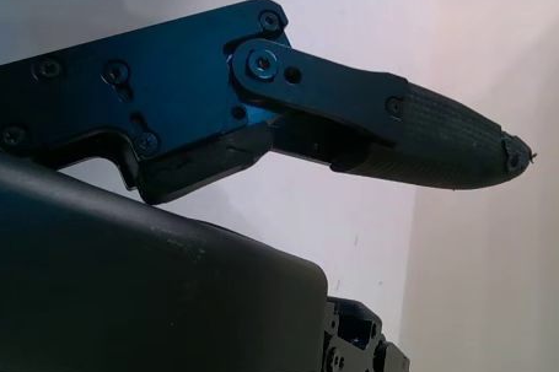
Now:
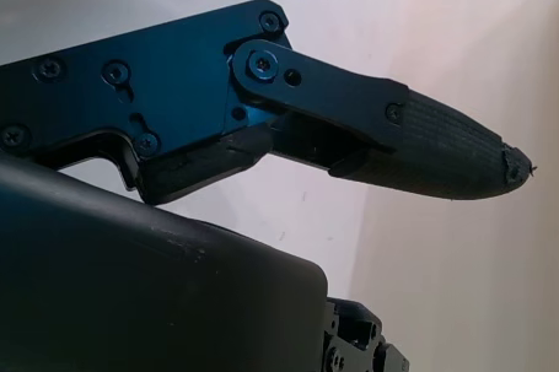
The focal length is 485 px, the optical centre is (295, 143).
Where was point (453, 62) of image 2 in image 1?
[484, 90]
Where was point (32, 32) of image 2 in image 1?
hidden
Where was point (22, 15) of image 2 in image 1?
hidden
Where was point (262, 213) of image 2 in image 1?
[317, 259]
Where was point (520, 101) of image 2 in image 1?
[556, 127]
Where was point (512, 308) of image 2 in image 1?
out of view
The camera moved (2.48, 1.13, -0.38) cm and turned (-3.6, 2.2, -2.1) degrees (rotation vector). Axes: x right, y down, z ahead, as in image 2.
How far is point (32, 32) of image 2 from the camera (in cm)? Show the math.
Match in image 1: hidden, so can't triangulate
Depth ~ 19.1 cm
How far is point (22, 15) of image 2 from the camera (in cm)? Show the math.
Match in image 1: hidden, so can't triangulate
Depth ~ 18.6 cm
